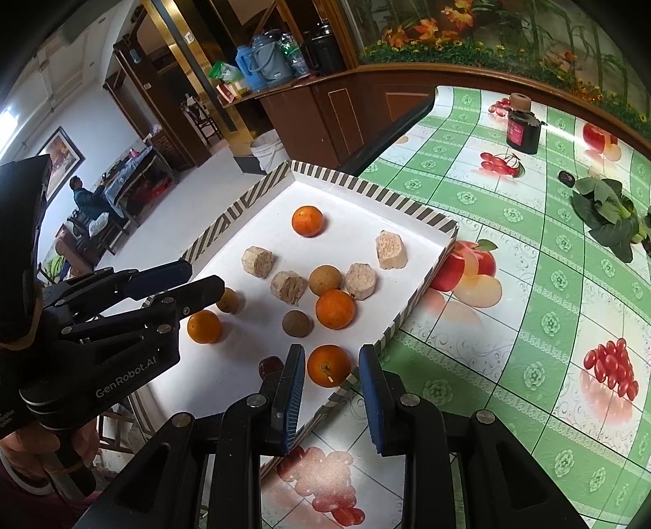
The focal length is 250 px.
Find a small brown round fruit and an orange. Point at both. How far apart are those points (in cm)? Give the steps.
Small brown round fruit: at (297, 324), depth ≈ 20.3 cm
Orange: at (335, 307), depth ≈ 19.0 cm
Gap in the image plane ≈ 3.4 cm
Depth gap = 20.3 - 19.0 = 1.3 cm
Straight-line distance = √(gap in the image plane² + depth gap²) = √(3.4² + 1.3²) = 3.6 cm
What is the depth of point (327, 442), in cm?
16.3
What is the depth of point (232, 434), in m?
0.061
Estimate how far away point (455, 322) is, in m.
0.182
